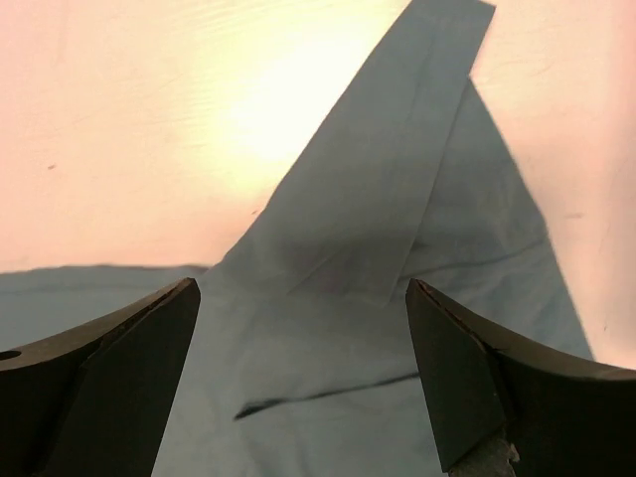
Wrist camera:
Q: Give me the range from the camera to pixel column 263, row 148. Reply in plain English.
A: It's about 9.9 in away.
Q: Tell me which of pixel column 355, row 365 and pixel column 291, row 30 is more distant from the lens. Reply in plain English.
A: Pixel column 355, row 365 is more distant.
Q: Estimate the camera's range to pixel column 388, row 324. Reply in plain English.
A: 10.5 in from the camera.
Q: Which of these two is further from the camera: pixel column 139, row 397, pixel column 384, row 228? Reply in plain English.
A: Pixel column 384, row 228, by depth.
